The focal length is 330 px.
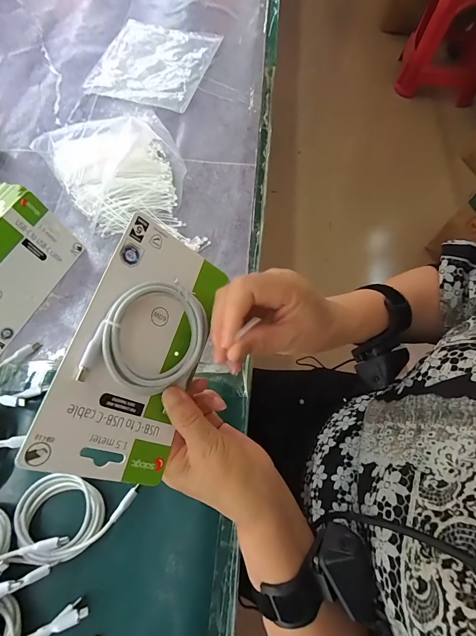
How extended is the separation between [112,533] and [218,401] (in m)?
0.198

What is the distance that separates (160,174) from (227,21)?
452 mm

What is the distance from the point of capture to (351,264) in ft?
8.809

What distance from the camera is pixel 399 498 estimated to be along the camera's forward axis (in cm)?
24.4

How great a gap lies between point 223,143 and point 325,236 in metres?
2.192

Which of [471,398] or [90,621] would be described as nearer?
[471,398]

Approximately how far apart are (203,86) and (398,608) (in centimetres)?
73.4

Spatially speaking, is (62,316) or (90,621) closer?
(90,621)

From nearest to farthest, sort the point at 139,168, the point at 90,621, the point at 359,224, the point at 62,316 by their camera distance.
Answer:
the point at 90,621 < the point at 62,316 < the point at 139,168 < the point at 359,224

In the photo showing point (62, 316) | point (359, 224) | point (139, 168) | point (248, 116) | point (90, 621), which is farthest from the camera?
point (359, 224)

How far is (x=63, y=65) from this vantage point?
0.613 meters

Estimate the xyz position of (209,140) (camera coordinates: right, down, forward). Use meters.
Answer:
(-0.048, -0.295, 0.548)

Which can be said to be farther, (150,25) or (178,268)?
(150,25)

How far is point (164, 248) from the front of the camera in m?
0.256

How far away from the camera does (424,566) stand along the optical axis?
20.3cm

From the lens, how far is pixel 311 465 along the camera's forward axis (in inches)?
16.88

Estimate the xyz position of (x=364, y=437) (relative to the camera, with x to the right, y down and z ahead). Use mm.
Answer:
(121, 114, 313)

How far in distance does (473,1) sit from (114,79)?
1.937 m

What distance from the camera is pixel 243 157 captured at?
0.524 meters

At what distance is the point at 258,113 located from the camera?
0.562m

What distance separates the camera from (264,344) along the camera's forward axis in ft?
0.784

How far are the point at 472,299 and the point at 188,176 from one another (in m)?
0.412

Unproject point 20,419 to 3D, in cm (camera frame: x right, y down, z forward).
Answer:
(-25.1, 11.7, 38.0)
